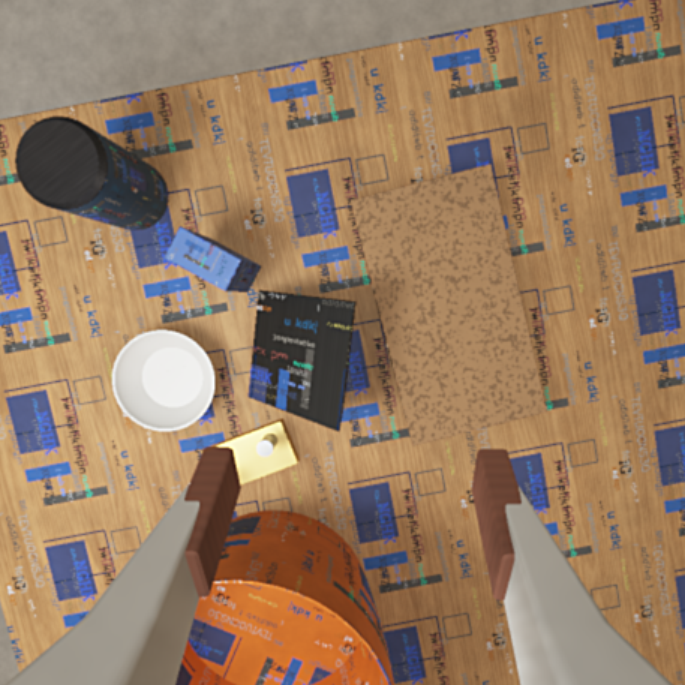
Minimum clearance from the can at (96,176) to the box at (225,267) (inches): 1.9 in
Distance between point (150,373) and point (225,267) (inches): 6.3 in
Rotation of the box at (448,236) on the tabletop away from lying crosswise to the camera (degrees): 75 deg
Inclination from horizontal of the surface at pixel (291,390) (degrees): 43 deg
